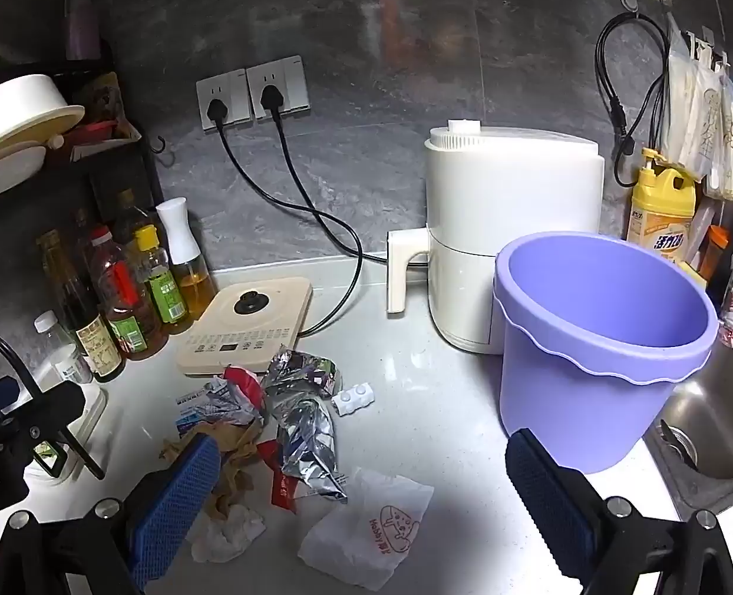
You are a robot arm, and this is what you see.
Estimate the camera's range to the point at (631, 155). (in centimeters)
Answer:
I'd estimate 45.0 cm.
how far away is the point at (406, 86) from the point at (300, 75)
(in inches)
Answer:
6.2 in
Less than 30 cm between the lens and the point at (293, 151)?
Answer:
no
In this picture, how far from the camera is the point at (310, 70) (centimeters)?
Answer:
The camera is 46.3 cm from the point at (310, 70).
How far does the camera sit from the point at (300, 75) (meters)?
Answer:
Somewhere near 0.459 m.
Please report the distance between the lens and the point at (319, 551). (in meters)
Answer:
Its depth is about 0.224 m.
